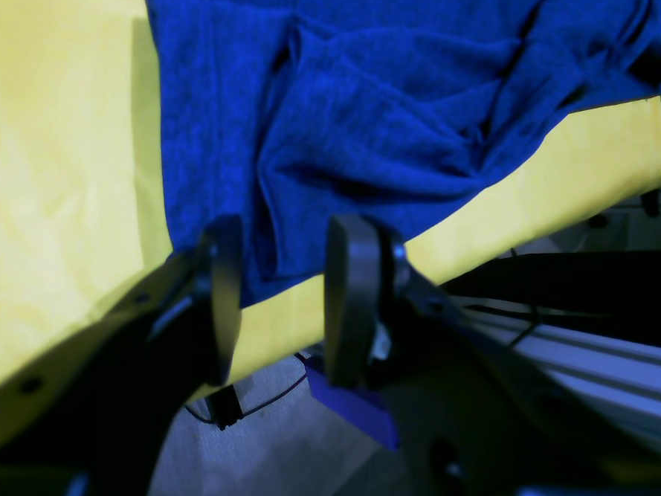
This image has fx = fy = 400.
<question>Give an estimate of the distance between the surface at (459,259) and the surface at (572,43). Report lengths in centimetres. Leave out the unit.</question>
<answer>16.3</answer>
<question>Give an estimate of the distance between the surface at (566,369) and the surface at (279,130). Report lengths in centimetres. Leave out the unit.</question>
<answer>20.7</answer>
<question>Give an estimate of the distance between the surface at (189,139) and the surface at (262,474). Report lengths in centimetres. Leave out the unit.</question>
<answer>118.1</answer>
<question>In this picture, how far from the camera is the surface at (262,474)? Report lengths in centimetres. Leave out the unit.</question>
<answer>109.3</answer>
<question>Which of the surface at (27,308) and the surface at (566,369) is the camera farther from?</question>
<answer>surface at (566,369)</answer>
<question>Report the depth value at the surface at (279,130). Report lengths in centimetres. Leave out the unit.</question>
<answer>15.1</answer>
